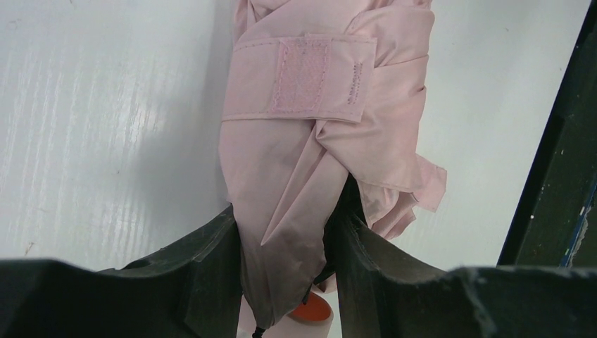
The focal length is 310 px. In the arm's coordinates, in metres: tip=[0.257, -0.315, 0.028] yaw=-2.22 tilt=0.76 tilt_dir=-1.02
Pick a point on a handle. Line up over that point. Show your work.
Handle: at (310, 317)
Going straight down, the gripper lands at: (292, 206)
Offset right in the picture ≈ -0.002 m
Offset up in the picture ≈ -0.037 m
Picture right, in the arm's axes = (cos(yaw), sin(yaw)) = (cos(-2.22), sin(-2.22)) = (-0.605, -0.797)
Picture up, in the arm's axes = (-sin(yaw), cos(yaw)) = (0.797, -0.605)
Move = offset right × picture right + offset up × picture up = -0.002 × (-0.605, -0.797) + (-0.037) × (0.797, -0.605) = (-0.028, 0.024) m
Target = tip + move = (0.257, -0.315) + (-0.028, 0.024) = (0.229, -0.291) m
Distance to move = √((-0.028)² + 0.024²) = 0.037 m
Lined up already (within 0.02 m)? 0.037 ≥ 0.02, so no
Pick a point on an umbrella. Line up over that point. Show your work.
Umbrella: at (295, 162)
Going straight down, the gripper lands at: (292, 206)
Offset right in the picture ≈ -0.011 m
Offset up in the picture ≈ 0.029 m
Picture right, in the arm's axes = (cos(yaw), sin(yaw)) = (cos(-2.22), sin(-2.22)) = (-0.605, -0.797)
Picture up, in the arm's axes = (-sin(yaw), cos(yaw)) = (0.797, -0.605)
Move = offset right × picture right + offset up × picture up = -0.011 × (-0.605, -0.797) + 0.029 × (0.797, -0.605) = (0.030, -0.009) m
Target = tip + move = (0.257, -0.315) + (0.030, -0.009) = (0.287, -0.324) m
Distance to move = √(0.030² + (-0.009)²) = 0.031 m
Lined up already (within 0.02 m)? 0.031 ≥ 0.02, so no
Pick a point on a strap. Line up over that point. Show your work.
Strap: at (310, 77)
Going straight down, the gripper lands at: (292, 206)
Offset right in the picture ≈ -0.006 m, ignoring height (the point only appears right of the landing spot because of the viewpoint)
Offset up in the picture ≈ 0.056 m
Picture right, in the arm's axes = (cos(yaw), sin(yaw)) = (cos(-2.22), sin(-2.22)) = (-0.605, -0.797)
Picture up, in the arm's axes = (-sin(yaw), cos(yaw)) = (0.797, -0.605)
Move = offset right × picture right + offset up × picture up = -0.006 × (-0.605, -0.797) + 0.056 × (0.797, -0.605) = (0.048, -0.029) m
Target = tip + move = (0.257, -0.315) + (0.048, -0.029) = (0.305, -0.344) m
Distance to move = √(0.048² + (-0.029)²) = 0.056 m
Lined up already (within 0.02 m)? 0.056 ≥ 0.02, so no
